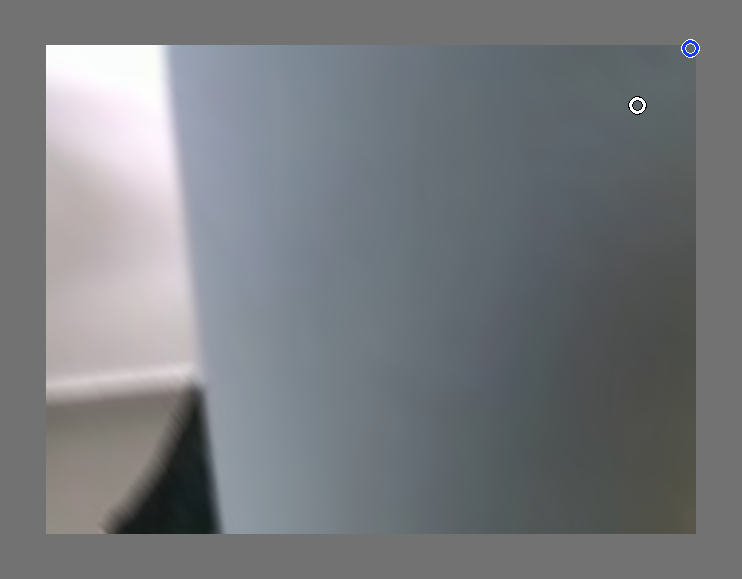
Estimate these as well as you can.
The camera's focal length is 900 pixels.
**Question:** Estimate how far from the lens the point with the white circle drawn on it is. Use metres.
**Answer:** 0.046 m.

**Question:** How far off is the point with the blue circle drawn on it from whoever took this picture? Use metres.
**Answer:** 0.045 m.

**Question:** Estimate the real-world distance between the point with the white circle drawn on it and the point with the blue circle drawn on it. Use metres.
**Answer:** 0.004 m.

